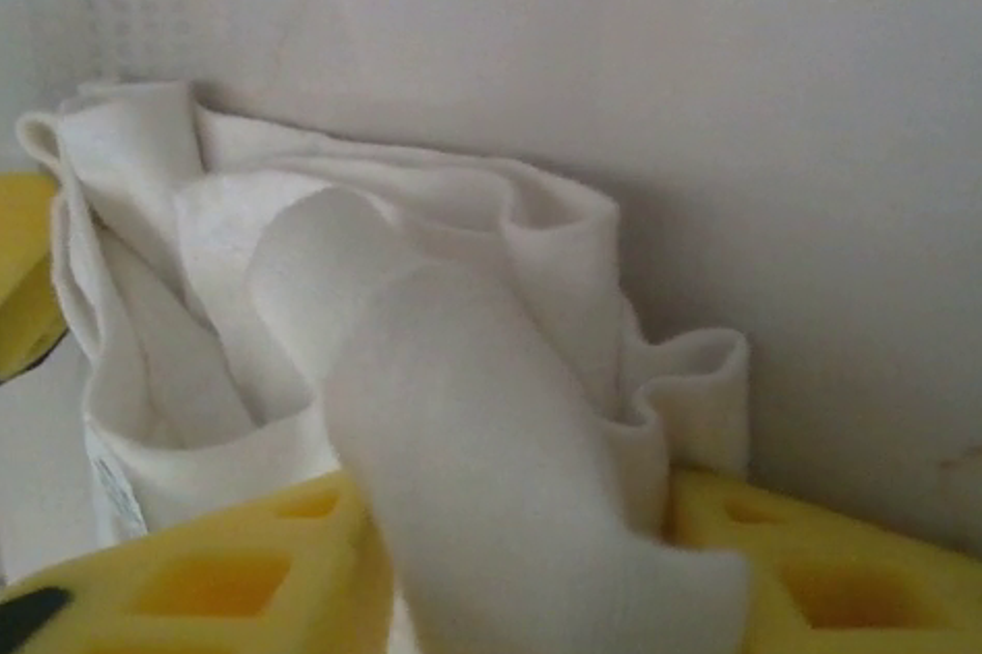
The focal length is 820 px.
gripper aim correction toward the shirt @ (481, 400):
0.2 inches to the left / 1.1 inches up
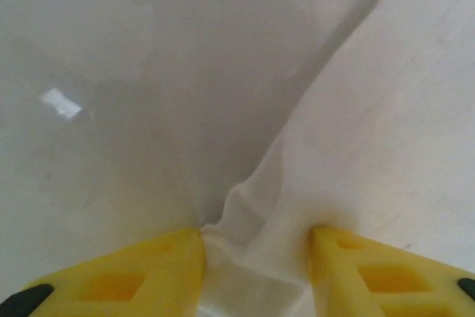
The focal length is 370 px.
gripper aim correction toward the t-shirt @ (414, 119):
1.5 inches to the right / 1.3 inches up
